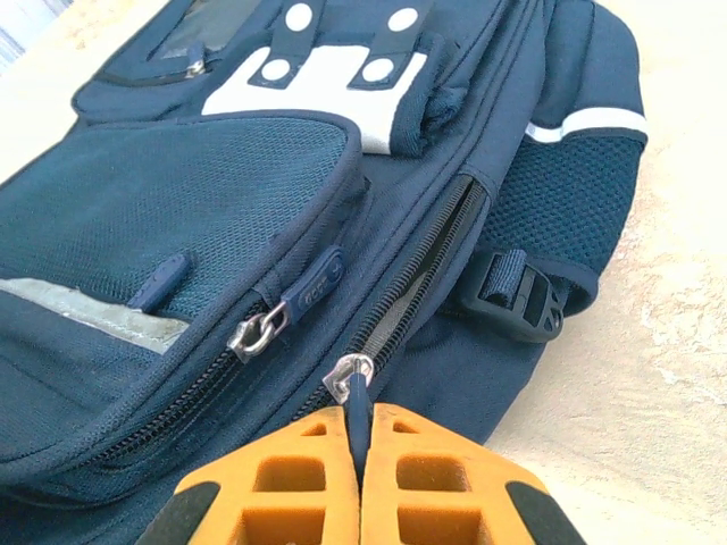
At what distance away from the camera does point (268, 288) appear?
0.376 ft

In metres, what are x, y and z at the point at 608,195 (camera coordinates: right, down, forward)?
(0.101, -0.030, 0.181)

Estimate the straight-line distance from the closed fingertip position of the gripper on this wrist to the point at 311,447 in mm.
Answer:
22

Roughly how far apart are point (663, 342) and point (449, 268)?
0.434 feet

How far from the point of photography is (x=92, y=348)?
114 mm

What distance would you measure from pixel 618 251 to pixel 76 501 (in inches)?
9.95

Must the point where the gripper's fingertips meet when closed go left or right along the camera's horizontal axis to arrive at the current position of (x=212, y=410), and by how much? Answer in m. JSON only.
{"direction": "left", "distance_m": 0.036}

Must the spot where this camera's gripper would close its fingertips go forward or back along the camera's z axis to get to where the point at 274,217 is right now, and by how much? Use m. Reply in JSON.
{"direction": "forward", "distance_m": 0.039}

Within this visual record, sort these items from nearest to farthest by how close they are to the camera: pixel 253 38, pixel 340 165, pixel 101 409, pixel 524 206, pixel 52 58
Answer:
pixel 101 409
pixel 340 165
pixel 524 206
pixel 253 38
pixel 52 58

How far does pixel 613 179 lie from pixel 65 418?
8.08 inches

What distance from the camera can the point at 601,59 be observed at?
216 mm

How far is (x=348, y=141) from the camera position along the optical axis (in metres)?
0.147

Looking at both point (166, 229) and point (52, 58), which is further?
point (52, 58)

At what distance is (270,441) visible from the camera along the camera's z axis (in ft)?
0.250

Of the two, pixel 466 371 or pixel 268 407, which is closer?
pixel 268 407

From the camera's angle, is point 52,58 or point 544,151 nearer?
point 544,151

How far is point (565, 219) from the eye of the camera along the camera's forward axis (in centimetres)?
17.8

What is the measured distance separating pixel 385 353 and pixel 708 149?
24.6 cm

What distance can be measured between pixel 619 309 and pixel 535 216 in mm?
85

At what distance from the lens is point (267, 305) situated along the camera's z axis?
114 millimetres

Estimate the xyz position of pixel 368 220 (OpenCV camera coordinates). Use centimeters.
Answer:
(0.3, -1.6, 14.6)

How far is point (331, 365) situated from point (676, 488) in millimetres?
168

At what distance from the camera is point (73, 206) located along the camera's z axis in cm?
18.2

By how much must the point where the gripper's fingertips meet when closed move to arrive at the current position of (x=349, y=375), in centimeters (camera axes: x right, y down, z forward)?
(-0.3, -1.0, 0.9)

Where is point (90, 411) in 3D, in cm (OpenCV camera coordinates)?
(-6.4, 3.4, 10.5)

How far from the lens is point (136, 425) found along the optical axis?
0.320 ft

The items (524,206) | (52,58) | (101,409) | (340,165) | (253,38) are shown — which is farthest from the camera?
(52,58)
